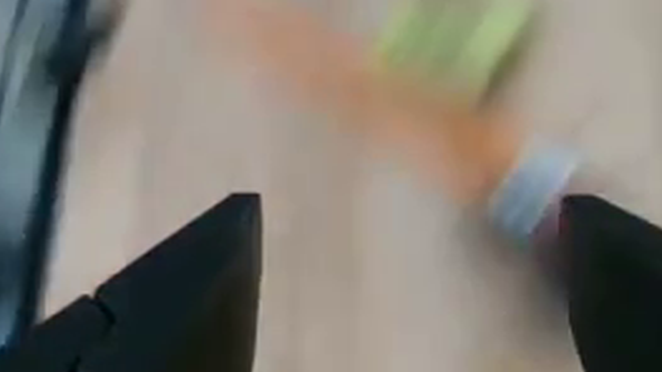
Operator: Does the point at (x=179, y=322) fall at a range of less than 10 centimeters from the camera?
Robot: yes
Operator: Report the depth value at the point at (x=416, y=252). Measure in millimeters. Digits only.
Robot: 200
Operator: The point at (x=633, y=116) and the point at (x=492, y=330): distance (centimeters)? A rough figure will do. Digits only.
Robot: 6
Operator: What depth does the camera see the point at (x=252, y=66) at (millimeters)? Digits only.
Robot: 266
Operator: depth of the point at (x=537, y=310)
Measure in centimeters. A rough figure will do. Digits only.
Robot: 18
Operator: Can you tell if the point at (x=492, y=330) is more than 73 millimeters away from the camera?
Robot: yes
